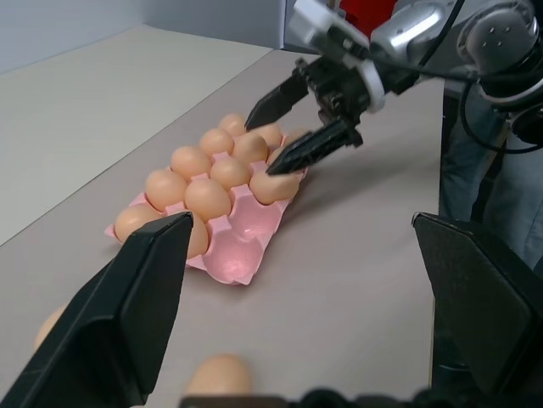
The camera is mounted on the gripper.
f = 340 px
* **range the point at x=336, y=181 to the point at x=449, y=285 (centimeters):** 31.6
* **camera-to-point at x=236, y=152 distance (centimeters):** 36.6
* **lens-to-point at x=523, y=202 distance (centimeters):** 66.5
* **measured depth of the point at x=449, y=285 (centimeters):** 8.5
* **nearer of the point at x=70, y=267 and the point at x=336, y=181:** point at x=70, y=267
